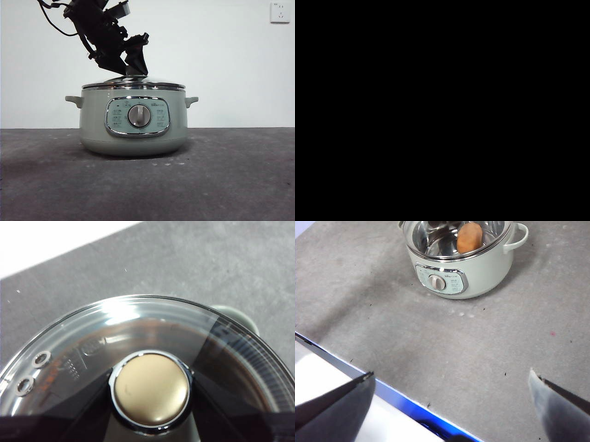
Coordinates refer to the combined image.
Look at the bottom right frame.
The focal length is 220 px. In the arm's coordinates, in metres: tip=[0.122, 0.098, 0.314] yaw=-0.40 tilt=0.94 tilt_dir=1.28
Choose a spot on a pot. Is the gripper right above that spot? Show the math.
Pot: pixel (462, 271)
Where the gripper would land: (480, 441)
Error right in the image ≈ -0.015 m
Error up in the image ≈ 0.294 m
Image right, in the arm's axes = (cos(yaw), sin(yaw)) = (cos(-0.40), sin(-0.40)) = (0.921, -0.389)
Image up, in the arm's axes = (-sin(yaw), cos(yaw)) = (0.389, 0.921)
Move = error right * image right + error up * image up = -0.015 * (0.921, -0.389) + 0.294 * (0.389, 0.921) = (0.101, 0.277) m
Target = tip + move = (0.122, 0.098) + (0.101, 0.277) = (0.223, 0.375) m
Length of the move = sqrt(0.101^2 + 0.277^2) = 0.295 m
Lined up (within 0.02 m)? 0.295 >= 0.02, so no
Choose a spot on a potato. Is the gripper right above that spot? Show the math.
Potato: pixel (470, 237)
Where the gripper would land: (480, 441)
Error right in the image ≈ 0.002 m
Error up in the image ≈ 0.407 m
Image right, in the arm's axes = (cos(yaw), sin(yaw)) = (cos(-0.40), sin(-0.40)) = (0.921, -0.389)
Image up, in the arm's axes = (-sin(yaw), cos(yaw)) = (0.389, 0.921)
Move = error right * image right + error up * image up = 0.002 * (0.921, -0.389) + 0.407 * (0.389, 0.921) = (0.160, 0.374) m
Target = tip + move = (0.122, 0.098) + (0.160, 0.374) = (0.282, 0.472) m
Length of the move = sqrt(0.160^2 + 0.374^2) = 0.407 m
Lined up (within 0.02 m)? 0.407 >= 0.02, so no
